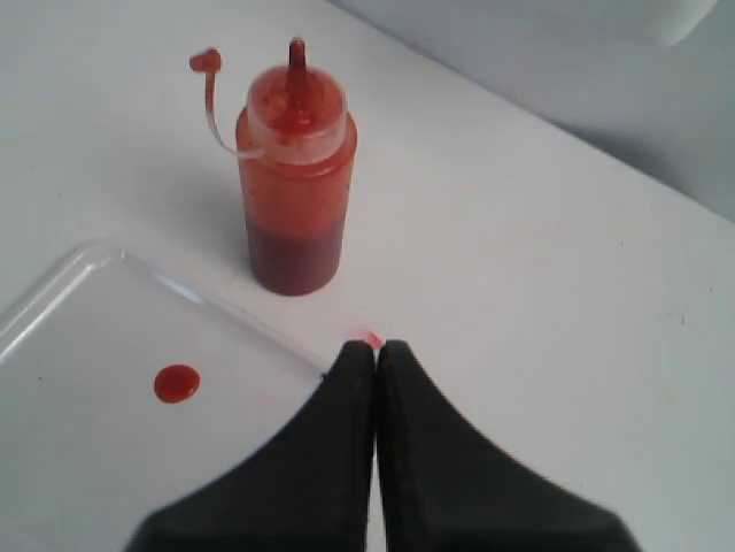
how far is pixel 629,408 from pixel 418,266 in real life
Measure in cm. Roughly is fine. 19 centimetres
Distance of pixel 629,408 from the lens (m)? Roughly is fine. 0.42 metres from the camera.
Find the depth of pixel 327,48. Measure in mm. Close to 569 millimetres.
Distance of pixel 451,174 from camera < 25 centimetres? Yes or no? no
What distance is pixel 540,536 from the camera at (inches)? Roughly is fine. About 2 inches from the camera.
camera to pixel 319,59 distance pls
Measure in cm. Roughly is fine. I'd estimate 56 centimetres.
